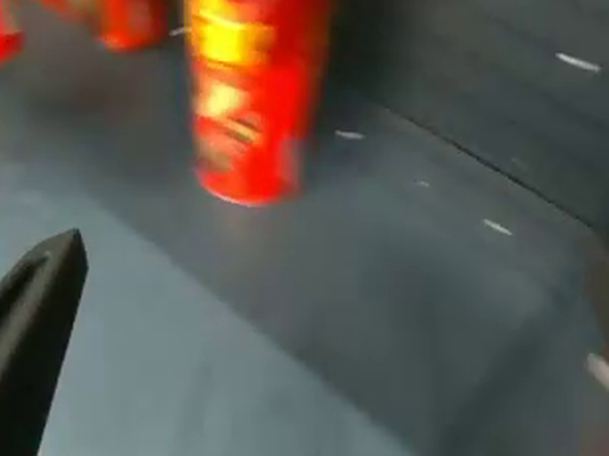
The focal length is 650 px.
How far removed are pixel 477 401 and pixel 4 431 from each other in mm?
322

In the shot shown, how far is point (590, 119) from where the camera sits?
33.5 centimetres

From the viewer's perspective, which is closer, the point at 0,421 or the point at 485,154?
the point at 0,421

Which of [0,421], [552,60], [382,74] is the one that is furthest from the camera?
[382,74]

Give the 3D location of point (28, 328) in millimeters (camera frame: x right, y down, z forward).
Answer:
(-40, 15, 92)

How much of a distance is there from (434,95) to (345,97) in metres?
0.07

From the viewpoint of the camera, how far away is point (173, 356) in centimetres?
36.0

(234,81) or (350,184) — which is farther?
(350,184)

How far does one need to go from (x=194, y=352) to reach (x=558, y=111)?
23.4 centimetres

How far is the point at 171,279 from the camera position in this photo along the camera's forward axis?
0.39m

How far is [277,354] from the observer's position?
1.214 feet

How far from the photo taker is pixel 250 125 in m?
0.38

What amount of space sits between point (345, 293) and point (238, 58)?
0.508 feet

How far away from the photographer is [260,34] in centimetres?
33.2

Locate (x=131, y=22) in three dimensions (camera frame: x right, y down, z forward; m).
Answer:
(-0.133, -0.157, 0.506)

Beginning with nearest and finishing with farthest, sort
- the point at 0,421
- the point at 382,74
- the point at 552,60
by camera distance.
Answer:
the point at 0,421 → the point at 552,60 → the point at 382,74

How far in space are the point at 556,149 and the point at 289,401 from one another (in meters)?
0.20

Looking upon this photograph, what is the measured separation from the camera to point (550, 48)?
0.33 metres

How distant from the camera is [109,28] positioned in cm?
50.7

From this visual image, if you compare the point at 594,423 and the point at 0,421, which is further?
the point at 594,423

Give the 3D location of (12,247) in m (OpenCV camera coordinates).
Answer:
(-0.178, 0.012, 0.393)

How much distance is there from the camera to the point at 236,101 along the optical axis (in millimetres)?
363

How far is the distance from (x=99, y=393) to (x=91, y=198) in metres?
0.14
